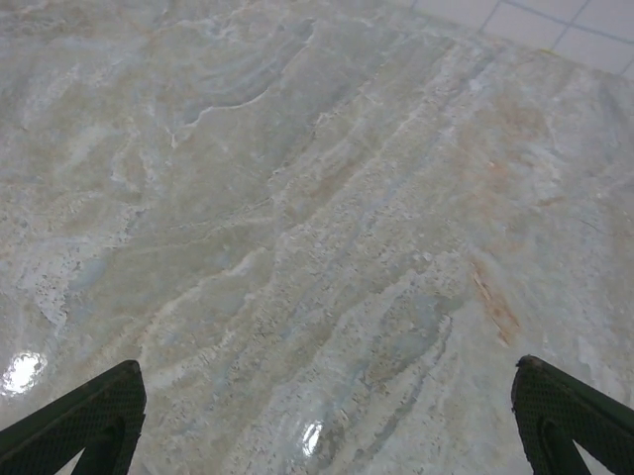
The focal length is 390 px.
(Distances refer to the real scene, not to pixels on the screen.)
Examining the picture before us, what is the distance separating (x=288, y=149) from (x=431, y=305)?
0.137 m

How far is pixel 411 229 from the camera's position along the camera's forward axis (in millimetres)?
252

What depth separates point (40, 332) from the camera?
0.597 feet

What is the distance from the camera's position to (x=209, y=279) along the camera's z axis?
21.0 centimetres

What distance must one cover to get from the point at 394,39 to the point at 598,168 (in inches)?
8.14

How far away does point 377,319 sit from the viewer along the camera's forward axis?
0.218 meters

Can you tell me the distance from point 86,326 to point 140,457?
2.62 inches

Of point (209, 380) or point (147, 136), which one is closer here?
point (209, 380)

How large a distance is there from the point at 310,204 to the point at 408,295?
0.268ft

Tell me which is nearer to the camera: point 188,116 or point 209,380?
point 209,380

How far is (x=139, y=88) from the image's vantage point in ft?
0.870

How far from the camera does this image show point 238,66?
29.4 cm

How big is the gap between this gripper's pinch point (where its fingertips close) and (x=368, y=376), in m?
0.115

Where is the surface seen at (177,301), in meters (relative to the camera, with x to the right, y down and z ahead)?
(-0.074, 0.032, 0.201)

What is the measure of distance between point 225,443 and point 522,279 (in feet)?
0.656

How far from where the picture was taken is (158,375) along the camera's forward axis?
0.183 m

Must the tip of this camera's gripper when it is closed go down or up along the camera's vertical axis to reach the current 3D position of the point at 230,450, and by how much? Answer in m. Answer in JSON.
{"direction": "down", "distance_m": 0.061}

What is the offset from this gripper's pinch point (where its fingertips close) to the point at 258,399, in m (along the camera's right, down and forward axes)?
(-0.032, 0.042, 0.091)

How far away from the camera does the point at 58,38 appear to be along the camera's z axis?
27.3 centimetres

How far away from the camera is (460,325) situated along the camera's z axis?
8.88 inches

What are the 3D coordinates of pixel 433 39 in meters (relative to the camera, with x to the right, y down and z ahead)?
(0.105, -0.187, 0.363)

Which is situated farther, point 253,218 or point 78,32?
point 78,32

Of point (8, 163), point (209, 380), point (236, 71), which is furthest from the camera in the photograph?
point (236, 71)

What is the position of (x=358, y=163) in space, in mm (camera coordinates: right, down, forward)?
(25, -52, 270)

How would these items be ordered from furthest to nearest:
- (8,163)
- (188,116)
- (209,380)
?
(188,116) → (8,163) → (209,380)

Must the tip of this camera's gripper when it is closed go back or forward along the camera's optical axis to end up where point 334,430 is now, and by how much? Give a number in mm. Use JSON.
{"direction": "forward", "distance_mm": 91}
